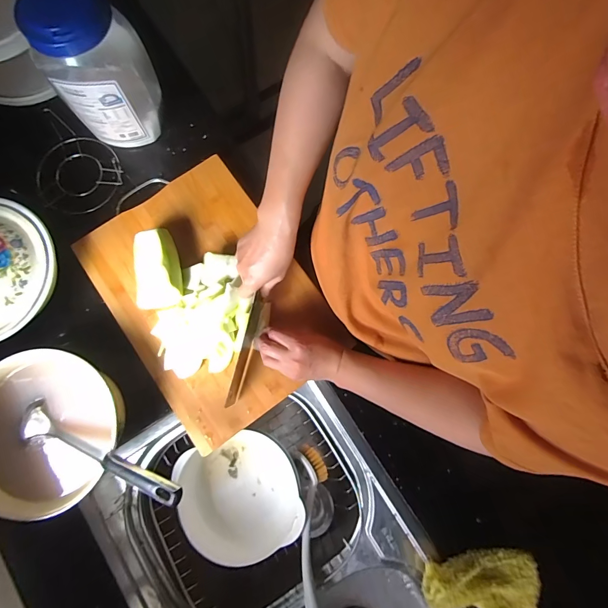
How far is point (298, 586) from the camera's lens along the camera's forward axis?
0.545 metres

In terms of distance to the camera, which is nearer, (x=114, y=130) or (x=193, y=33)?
(x=114, y=130)

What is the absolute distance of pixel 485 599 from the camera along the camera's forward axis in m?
0.525

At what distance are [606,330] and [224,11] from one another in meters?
1.577

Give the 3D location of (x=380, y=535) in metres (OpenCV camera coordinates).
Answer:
(0.114, 0.350, 0.556)

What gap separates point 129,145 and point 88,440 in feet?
1.596

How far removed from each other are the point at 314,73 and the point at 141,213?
367mm

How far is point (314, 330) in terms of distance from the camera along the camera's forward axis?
1.801ft

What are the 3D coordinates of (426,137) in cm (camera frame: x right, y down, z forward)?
(8.1, -11.3, 23.8)

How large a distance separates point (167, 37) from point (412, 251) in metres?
1.339

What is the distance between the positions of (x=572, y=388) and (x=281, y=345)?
0.323 meters

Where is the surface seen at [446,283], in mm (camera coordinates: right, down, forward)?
(101, -15, 257)

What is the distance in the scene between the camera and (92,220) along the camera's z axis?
1.908ft

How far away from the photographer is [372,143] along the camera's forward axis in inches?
9.91

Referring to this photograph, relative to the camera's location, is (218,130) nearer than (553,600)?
No

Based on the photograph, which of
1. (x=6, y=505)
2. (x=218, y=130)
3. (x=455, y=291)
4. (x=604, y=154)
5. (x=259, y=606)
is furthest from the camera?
(x=218, y=130)

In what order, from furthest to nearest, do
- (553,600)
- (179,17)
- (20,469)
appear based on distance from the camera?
(179,17), (553,600), (20,469)

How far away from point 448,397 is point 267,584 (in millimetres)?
408

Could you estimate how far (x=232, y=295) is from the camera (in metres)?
0.519

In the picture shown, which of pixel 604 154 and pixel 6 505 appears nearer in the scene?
pixel 604 154

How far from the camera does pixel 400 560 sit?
0.557m

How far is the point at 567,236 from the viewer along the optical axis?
0.634 feet

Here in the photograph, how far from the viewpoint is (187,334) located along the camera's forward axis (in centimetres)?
50.8
